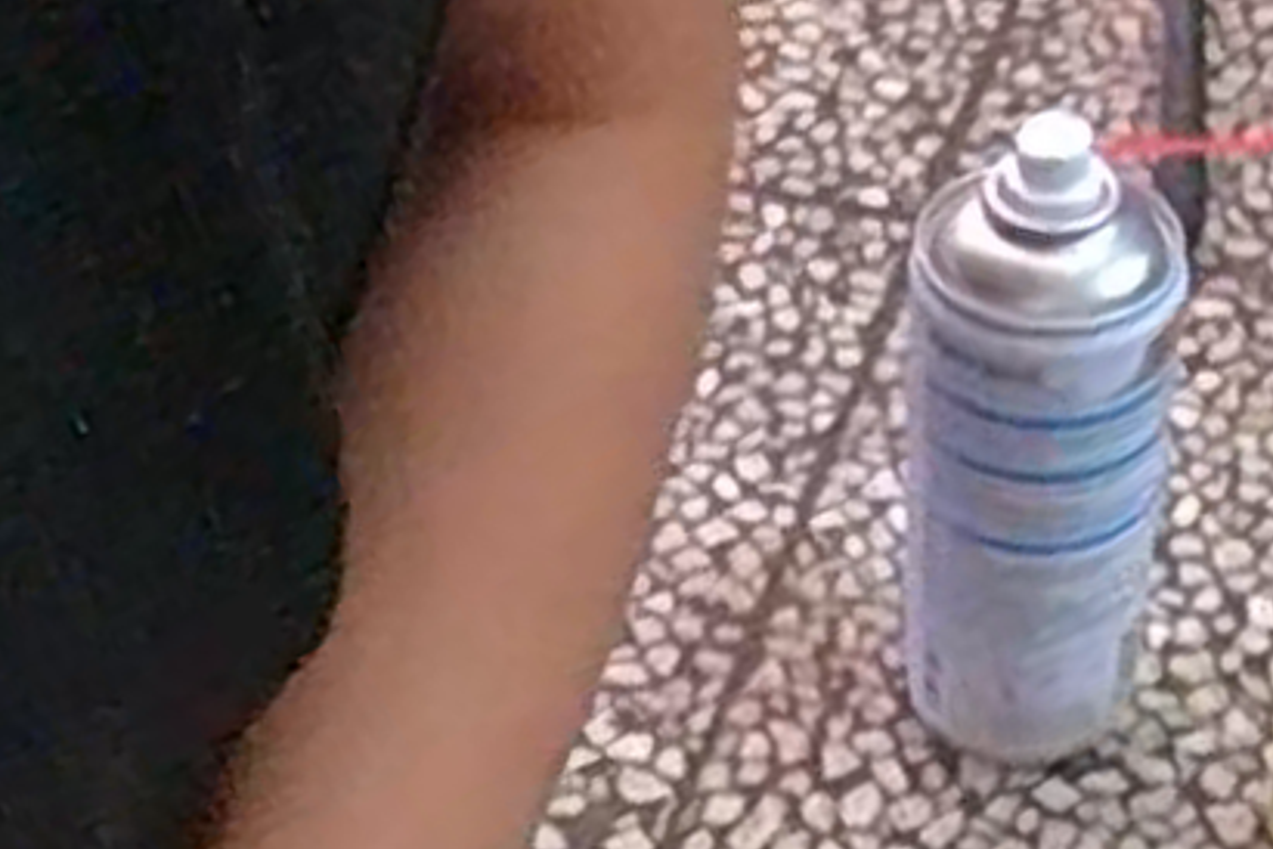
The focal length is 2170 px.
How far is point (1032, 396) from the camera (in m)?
0.52
